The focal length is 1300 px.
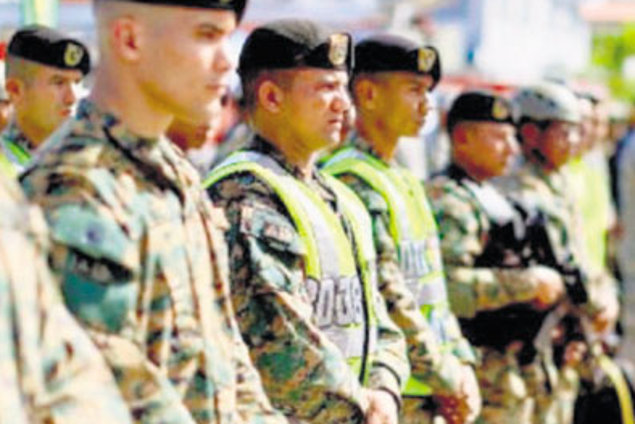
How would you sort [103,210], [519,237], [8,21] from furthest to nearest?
1. [8,21]
2. [519,237]
3. [103,210]

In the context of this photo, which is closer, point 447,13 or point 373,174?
point 373,174

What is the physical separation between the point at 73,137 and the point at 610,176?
7.68m

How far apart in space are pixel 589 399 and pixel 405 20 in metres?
11.5

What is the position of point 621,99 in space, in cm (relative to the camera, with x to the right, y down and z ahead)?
(716, -266, 3048)

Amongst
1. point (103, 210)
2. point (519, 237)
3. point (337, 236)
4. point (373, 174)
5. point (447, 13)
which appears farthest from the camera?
point (447, 13)

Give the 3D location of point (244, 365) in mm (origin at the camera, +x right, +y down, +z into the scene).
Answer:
(-135, 283, 2412)

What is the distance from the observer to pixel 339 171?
4.08 meters

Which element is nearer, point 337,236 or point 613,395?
point 337,236

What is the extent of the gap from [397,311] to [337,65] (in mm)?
851

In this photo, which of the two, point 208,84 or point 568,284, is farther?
point 568,284

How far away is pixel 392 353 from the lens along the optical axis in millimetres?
3471

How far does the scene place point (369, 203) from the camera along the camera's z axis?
13.0 feet

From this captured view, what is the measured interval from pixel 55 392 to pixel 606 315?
4140mm

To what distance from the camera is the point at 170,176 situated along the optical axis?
2224 millimetres

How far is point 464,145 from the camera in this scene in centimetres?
498

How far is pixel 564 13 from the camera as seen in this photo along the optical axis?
144 ft

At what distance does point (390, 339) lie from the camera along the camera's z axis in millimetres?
3514

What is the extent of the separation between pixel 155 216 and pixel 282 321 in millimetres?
828

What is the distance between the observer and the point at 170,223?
2.18m

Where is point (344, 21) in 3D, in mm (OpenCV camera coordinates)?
(519, -3709, 25411)

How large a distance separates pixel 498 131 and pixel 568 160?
98 centimetres

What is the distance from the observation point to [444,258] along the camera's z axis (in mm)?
4783
